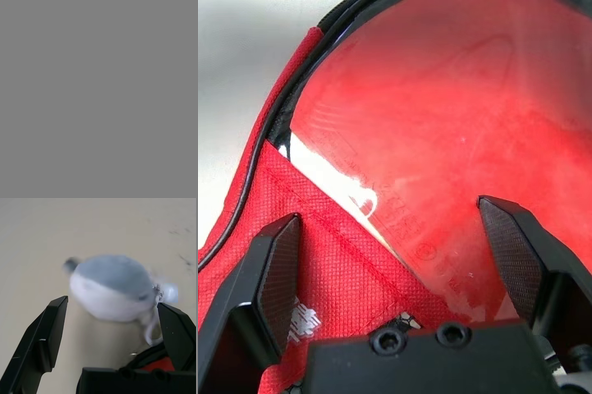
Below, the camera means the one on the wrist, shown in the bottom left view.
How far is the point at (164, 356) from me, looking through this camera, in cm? Around 16.2 cm
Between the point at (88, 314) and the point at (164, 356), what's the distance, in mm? Around 103 mm
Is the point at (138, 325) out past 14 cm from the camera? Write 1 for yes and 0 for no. 1
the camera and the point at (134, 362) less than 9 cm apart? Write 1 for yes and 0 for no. 0
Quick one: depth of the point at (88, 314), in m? Around 0.217 m
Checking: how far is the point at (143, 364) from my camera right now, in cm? Around 16.9 cm
